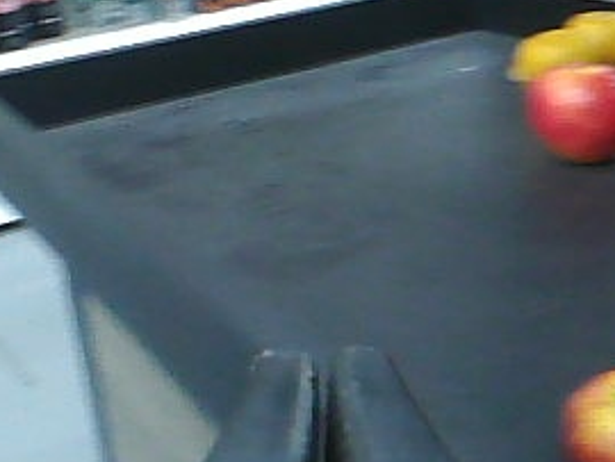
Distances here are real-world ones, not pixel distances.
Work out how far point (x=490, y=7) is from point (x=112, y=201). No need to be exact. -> Roughly 0.79 m in a straight line.
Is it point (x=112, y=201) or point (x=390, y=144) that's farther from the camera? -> Point (x=390, y=144) is more distant.
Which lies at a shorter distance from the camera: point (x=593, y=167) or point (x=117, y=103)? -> The closer one is point (x=593, y=167).
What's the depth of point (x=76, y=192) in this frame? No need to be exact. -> It's about 0.88 m away.
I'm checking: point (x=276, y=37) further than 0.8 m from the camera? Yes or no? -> Yes.
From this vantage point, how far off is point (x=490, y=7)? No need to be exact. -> It's 1.49 m away.
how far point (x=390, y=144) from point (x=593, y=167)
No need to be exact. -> Looks like 0.21 m.
